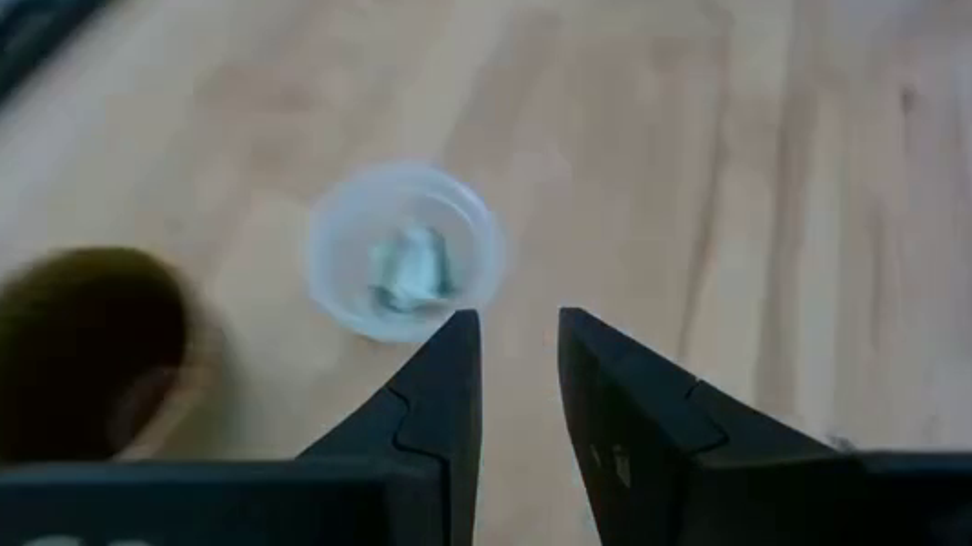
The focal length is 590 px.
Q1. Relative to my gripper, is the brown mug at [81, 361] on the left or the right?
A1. For the brown mug at [81, 361], it's left.

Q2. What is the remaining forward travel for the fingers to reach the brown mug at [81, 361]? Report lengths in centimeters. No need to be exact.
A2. Roughly 14 centimeters ahead of the tips.

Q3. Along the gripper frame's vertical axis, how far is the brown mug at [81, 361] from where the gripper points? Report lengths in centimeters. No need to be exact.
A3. Shift 10 centimeters down.

